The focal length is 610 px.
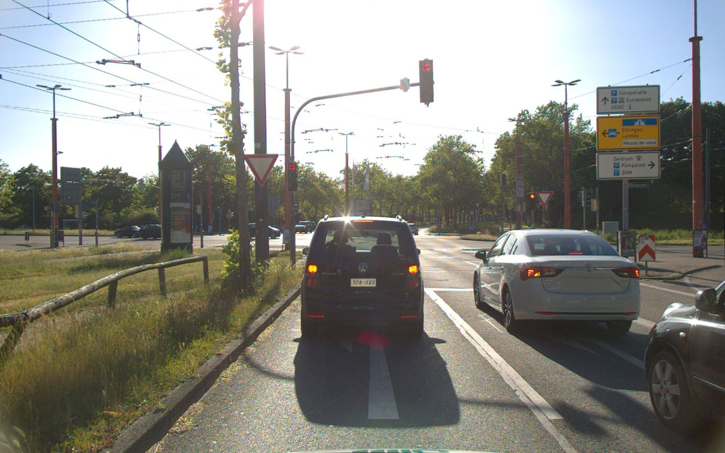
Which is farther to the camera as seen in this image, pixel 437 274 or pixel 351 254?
pixel 437 274

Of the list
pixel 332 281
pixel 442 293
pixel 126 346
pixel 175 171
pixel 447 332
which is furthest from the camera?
pixel 175 171

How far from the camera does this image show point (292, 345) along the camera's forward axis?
7.86 metres

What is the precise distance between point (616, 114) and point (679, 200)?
50.1 m

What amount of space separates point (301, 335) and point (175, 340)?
208cm

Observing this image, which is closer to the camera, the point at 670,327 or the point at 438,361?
the point at 670,327

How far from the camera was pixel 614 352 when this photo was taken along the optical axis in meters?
7.50

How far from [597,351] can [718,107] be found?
6789cm

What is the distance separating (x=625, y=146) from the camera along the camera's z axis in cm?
2234

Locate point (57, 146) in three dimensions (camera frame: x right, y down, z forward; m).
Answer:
(-25.63, -6.00, 50.28)

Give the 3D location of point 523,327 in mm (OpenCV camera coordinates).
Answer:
(2263, 1450, 8893)

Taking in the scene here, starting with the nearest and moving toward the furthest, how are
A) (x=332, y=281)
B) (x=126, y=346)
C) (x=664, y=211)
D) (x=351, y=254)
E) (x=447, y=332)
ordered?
(x=126, y=346)
(x=332, y=281)
(x=447, y=332)
(x=351, y=254)
(x=664, y=211)

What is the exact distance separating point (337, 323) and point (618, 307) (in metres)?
3.76

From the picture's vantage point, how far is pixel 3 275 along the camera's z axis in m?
17.6

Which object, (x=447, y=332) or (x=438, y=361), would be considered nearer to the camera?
(x=438, y=361)

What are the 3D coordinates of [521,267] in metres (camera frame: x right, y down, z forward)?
(2.16, 0.60, 8.60)

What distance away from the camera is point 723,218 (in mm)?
66264

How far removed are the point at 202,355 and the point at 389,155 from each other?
31.0 metres

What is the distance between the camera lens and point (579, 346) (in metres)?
7.81

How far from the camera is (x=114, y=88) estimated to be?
72.5 feet

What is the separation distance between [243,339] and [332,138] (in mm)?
25665

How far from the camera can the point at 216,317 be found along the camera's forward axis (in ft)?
27.9

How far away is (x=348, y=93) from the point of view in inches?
696
